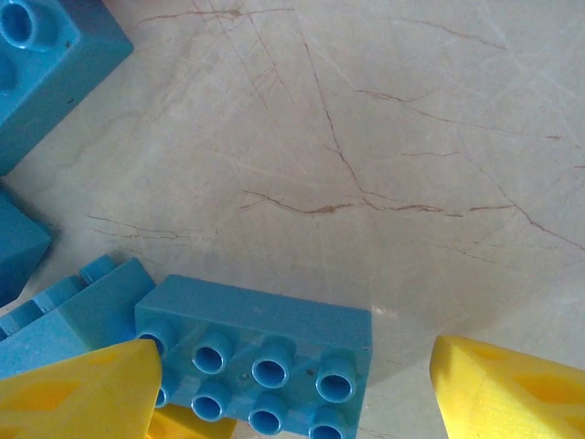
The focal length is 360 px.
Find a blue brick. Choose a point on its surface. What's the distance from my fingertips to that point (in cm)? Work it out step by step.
Where the fingertips would meet: at (293, 356), depth ≈ 9.3 cm
Blue brick: at (272, 361), depth ≈ 9.2 cm
Ahead = object depth − fingertip depth = 9.2 − 9.3 = -0.1 cm
Right of the fingertips ≈ -0.5 cm
Down from the fingertips ≈ 0.1 cm
Total distance = √(ahead² + right² + down²) = √((-0.1)² + (-0.5)² + 0.1²) = 0.5 cm
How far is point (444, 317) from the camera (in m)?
0.100
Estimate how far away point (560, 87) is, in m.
0.078
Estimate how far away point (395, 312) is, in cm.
10.2
